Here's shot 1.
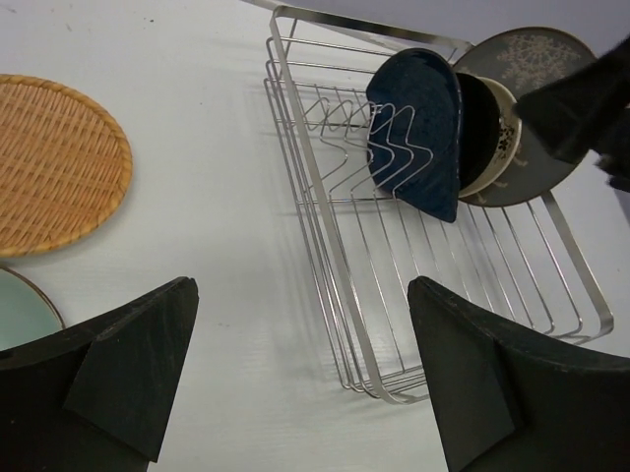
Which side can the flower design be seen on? right
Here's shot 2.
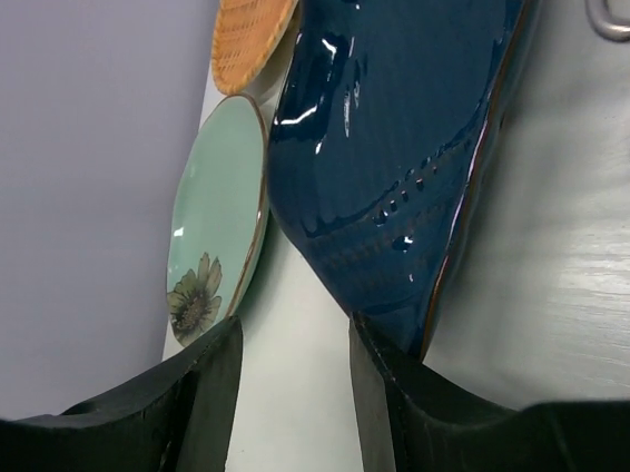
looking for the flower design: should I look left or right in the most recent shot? left
